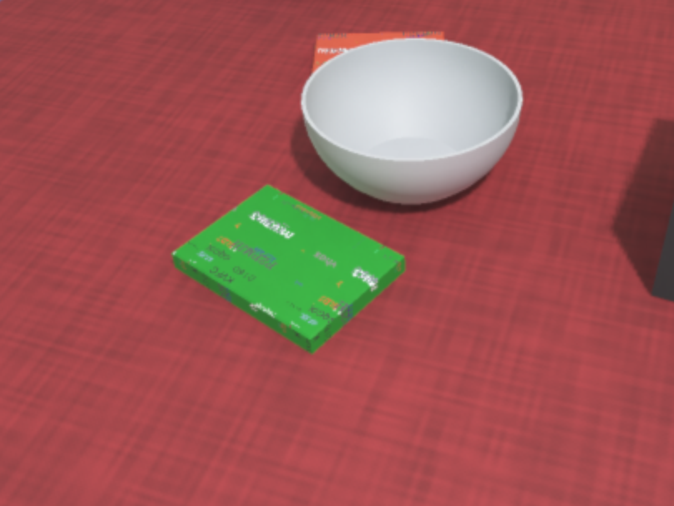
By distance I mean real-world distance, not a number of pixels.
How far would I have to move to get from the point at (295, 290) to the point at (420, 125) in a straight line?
about 13 cm
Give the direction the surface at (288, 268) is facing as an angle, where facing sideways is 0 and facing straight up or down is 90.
about 90 degrees
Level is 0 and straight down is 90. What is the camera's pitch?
about 43 degrees
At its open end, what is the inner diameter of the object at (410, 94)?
about 9 cm
